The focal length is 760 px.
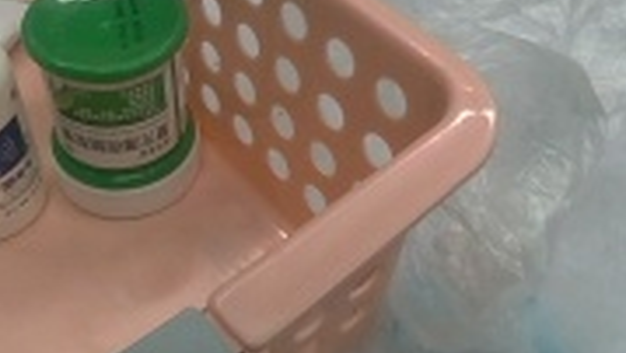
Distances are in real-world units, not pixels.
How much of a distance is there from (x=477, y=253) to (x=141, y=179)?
0.094 m

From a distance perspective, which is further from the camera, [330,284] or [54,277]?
[54,277]

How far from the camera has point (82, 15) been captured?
0.182 m

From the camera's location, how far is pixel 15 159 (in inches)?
7.42

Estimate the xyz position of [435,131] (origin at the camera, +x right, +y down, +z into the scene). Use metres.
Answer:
(0.021, -0.008, 0.129)

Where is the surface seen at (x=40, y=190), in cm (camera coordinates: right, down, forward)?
(-7.3, 0.4, 20.5)

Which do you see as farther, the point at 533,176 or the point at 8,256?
the point at 533,176

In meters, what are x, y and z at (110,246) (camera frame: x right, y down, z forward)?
(-0.054, 0.018, 0.205)

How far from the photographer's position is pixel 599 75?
10.33 inches

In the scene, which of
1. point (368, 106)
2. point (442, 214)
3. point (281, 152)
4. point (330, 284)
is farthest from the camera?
point (442, 214)

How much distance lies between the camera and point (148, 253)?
0.205 metres

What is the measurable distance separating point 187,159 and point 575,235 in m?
0.113

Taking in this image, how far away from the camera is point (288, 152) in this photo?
192mm

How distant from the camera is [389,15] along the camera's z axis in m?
0.148

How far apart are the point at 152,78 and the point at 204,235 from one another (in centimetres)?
5.0

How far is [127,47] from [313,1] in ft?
0.157

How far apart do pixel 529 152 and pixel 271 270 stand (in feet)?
0.495

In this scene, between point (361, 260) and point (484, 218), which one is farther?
point (484, 218)

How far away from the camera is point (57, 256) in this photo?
0.203 meters

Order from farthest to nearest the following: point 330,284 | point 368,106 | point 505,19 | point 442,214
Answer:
1. point 505,19
2. point 442,214
3. point 368,106
4. point 330,284

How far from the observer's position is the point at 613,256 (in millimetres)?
217

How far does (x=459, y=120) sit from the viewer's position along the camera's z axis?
0.131 metres

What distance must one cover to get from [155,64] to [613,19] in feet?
0.612
